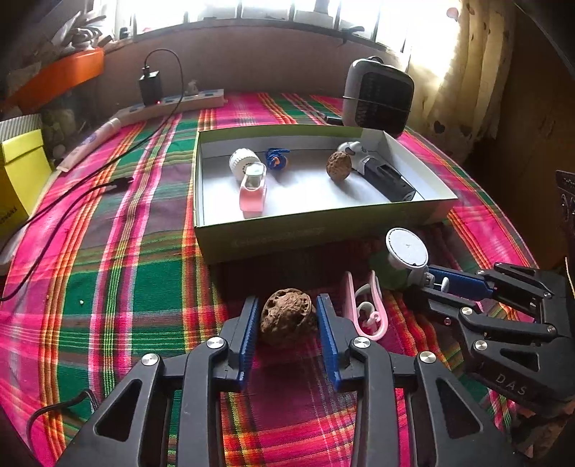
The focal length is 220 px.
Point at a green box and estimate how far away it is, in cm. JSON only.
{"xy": [288, 237], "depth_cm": 14.2}
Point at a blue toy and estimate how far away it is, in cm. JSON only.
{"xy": [277, 160], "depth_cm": 20.4}
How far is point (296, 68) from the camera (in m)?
0.468
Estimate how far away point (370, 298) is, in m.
0.126
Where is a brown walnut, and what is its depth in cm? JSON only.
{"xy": [286, 317], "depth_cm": 10.0}
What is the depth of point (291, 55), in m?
0.436
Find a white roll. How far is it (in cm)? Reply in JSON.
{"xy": [240, 160], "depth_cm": 18.0}
